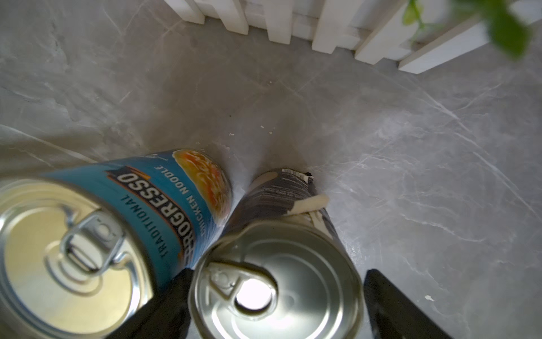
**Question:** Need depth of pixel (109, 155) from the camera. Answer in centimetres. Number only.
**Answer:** 18.5

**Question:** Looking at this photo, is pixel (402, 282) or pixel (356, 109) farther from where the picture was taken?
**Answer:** pixel (402, 282)

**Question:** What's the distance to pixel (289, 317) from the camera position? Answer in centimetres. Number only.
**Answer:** 8.1

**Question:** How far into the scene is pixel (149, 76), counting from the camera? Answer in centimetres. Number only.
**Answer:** 17.0

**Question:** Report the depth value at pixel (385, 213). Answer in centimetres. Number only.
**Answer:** 18.5

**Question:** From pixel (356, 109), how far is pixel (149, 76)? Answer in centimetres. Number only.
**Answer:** 18.7

